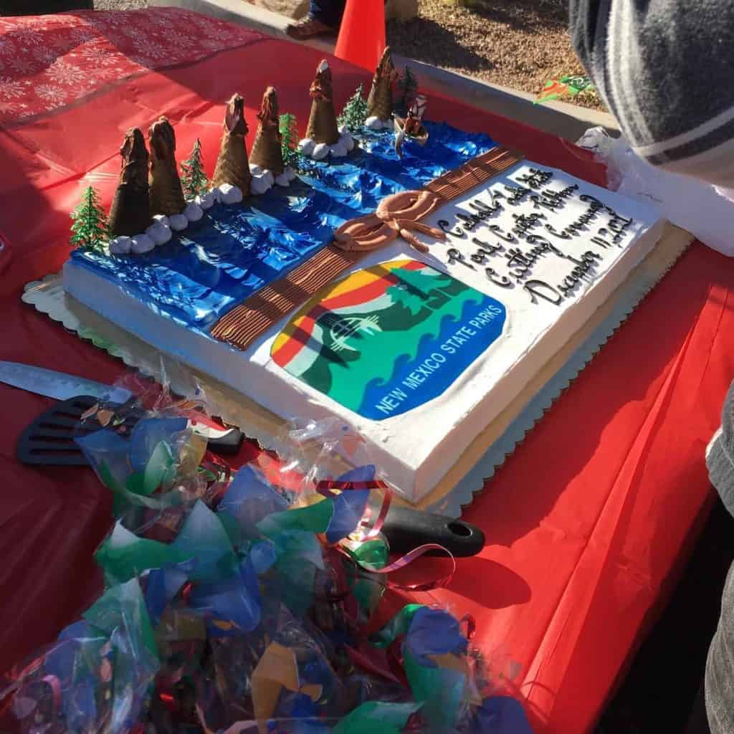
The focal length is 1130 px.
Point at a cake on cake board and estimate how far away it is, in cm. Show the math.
Location: (440, 267)
Edges: (211, 394), (643, 213)
Span in the image = √((643 - 211)² + (394 - 213)²) = 468 px
True span ≈ 54.3 cm
Distance = focal length × true span / span in the image = 1130 × 54.3 / 468 = 131.1 cm
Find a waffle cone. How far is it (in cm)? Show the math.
Location: (233, 163)
Edges: (230, 132), (243, 195)
Span in the image = √((243 - 230)² + (195 - 132)²) = 64 px
True span ≈ 7.6 cm
Distance = focal length × true span / span in the image = 1130 × 7.6 / 64 = 134.2 cm
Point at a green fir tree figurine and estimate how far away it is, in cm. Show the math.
Location: (89, 222)
Edges: (88, 249), (91, 186)
Span in the image = √((91 - 88)² + (249 - 186)²) = 63 px
True span ≈ 6.9 cm
Distance = focal length × true span / span in the image = 1130 × 6.9 / 63 = 123.8 cm
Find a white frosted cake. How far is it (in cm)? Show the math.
Location: (416, 315)
Edges: (89, 307), (653, 245)
Span in the image = √((653 - 89)² + (307 - 245)²) = 567 px
True span ≈ 61.2 cm
Distance = focal length × true span / span in the image = 1130 × 61.2 / 567 = 122.0 cm
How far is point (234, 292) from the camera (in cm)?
121.3
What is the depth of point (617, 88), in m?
0.788
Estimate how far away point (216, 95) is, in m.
1.689
